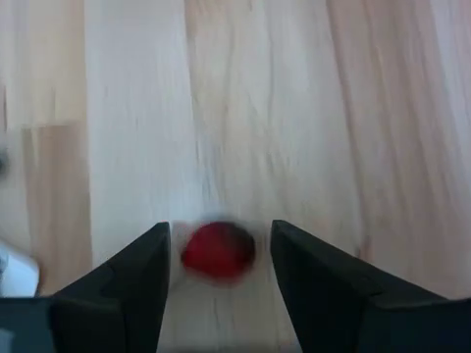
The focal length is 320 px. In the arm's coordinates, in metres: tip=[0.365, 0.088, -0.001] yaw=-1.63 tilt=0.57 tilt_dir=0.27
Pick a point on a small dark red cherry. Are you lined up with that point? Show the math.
Small dark red cherry: pixel (218, 249)
Spot straight below the gripper: (219, 234)
Gap right in the picture ≈ 0.000 m
Gap up in the picture ≈ -0.004 m
Picture right, in the arm's axes = (cos(yaw), sin(yaw)) = (cos(-1.63), sin(-1.63)) = (-0.059, -0.998)
Picture up, in the arm's axes = (-sin(yaw), cos(yaw)) = (0.998, -0.059)
Move = gap right × picture right + gap up × picture up = 0.000 × (-0.059, -0.998) + (-0.004) × (0.998, -0.059) = (-0.004, 0.000) m
Target = tip + move = (0.365, 0.088) + (-0.004, 0.000) = (0.361, 0.088) m
Distance to move = √((-0.004)² + 0.000²) = 0.004 m
Lined up (within 0.02 m)? 0.004 < 0.02, so yes
